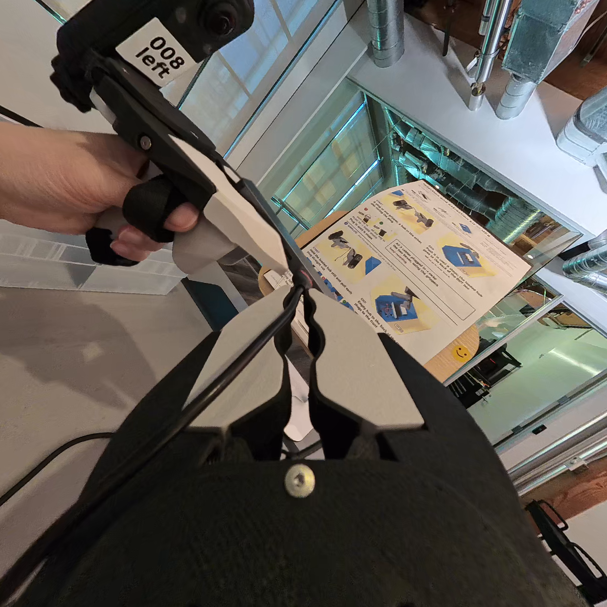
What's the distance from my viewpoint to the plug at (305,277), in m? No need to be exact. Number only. 0.15
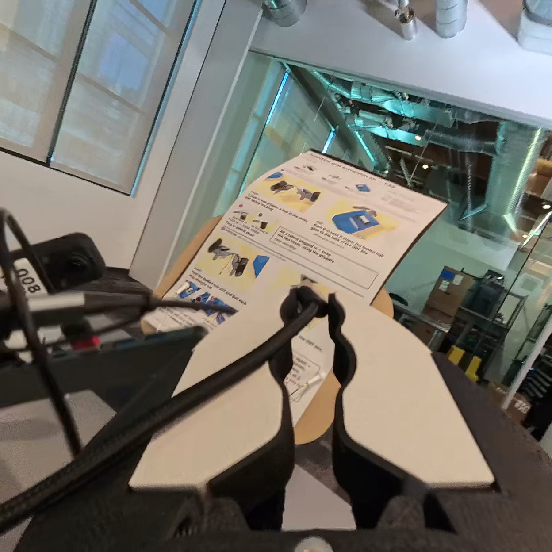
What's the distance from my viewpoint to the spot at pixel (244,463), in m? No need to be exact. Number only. 0.07
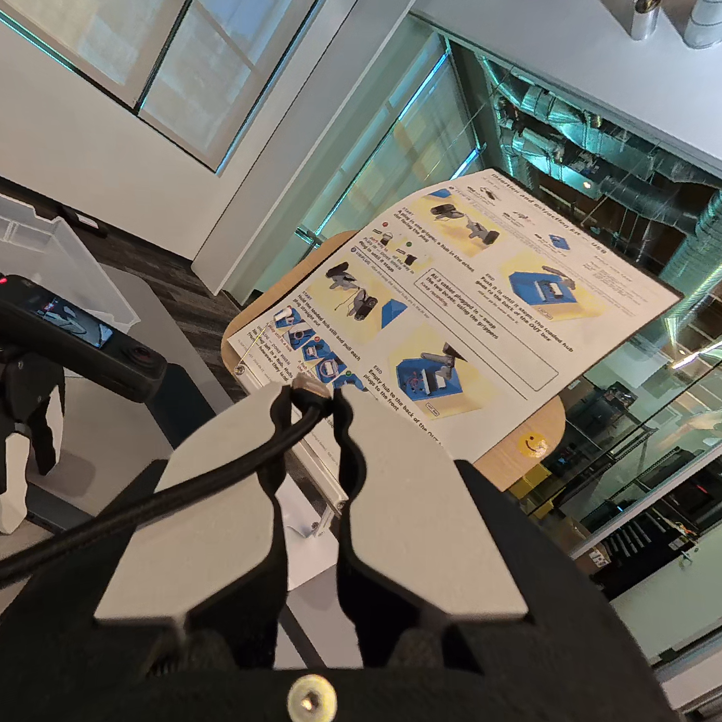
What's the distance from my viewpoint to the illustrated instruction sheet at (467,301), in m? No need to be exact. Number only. 0.46
